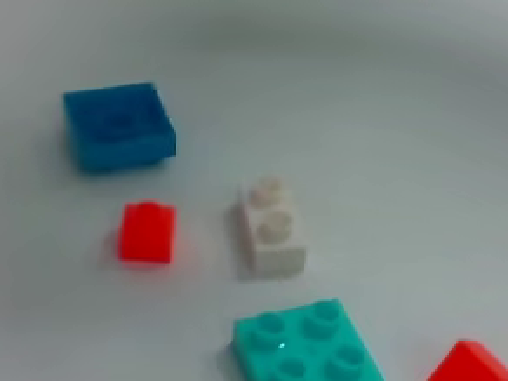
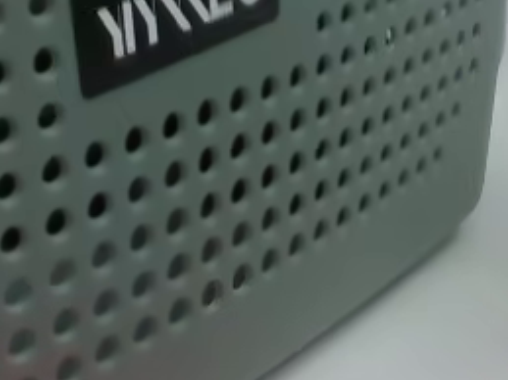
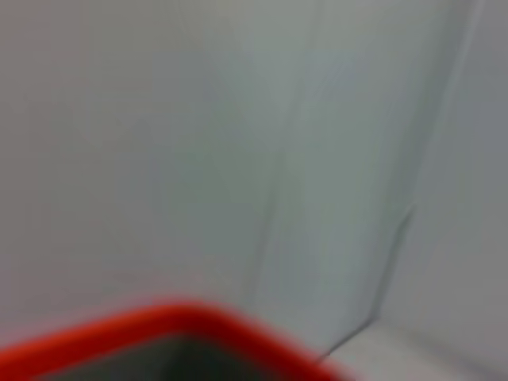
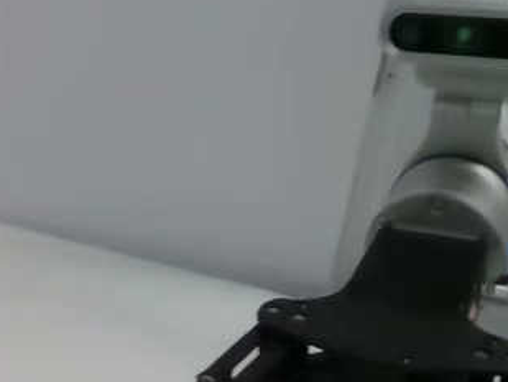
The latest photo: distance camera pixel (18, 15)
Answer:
33.2 in
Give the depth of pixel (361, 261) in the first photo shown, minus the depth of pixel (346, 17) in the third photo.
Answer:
-3.7 in
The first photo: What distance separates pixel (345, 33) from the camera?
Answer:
16.5 in
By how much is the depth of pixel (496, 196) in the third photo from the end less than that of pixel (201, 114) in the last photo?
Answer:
17.3 in
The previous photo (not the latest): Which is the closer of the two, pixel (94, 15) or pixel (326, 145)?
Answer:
pixel (94, 15)
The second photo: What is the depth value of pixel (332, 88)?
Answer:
10.9 in
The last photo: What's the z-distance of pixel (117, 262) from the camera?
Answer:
32.4 in
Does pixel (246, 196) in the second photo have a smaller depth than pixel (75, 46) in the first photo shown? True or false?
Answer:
true
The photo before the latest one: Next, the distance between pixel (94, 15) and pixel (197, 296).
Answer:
8.9 in
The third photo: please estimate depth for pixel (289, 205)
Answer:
17.7 in
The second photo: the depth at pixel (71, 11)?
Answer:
8.1 in
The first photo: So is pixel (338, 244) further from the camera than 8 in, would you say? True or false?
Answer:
true
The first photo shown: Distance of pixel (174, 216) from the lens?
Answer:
13.1 in
